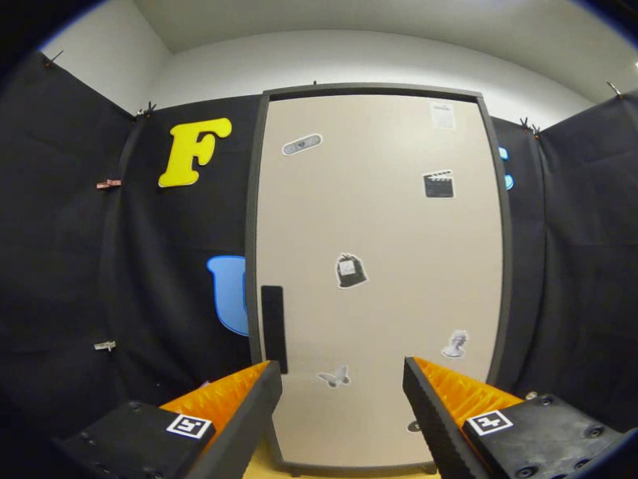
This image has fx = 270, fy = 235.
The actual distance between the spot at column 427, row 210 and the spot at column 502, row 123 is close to 40.0 inches.
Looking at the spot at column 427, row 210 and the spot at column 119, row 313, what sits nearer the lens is the spot at column 427, row 210.
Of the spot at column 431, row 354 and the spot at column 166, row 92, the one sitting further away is the spot at column 166, row 92.
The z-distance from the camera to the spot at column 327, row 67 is 39.2 inches.
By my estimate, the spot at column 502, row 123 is 35.2 inches from the camera.
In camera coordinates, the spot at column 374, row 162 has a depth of 15.6 inches.
